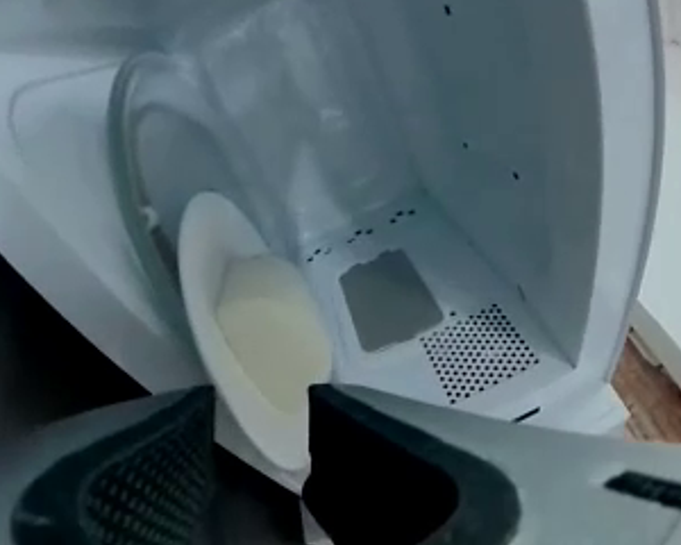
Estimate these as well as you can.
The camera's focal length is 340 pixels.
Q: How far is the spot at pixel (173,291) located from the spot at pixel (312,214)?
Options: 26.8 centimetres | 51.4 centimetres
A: 26.8 centimetres
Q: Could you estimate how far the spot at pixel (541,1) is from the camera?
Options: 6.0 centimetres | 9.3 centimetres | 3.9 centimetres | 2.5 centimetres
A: 9.3 centimetres
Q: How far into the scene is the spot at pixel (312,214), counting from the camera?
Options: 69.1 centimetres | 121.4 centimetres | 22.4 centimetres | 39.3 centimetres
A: 39.3 centimetres
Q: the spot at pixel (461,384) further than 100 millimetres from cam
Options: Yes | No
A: Yes
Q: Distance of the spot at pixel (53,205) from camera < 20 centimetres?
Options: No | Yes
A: Yes
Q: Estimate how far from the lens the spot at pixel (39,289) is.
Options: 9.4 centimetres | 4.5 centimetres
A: 9.4 centimetres
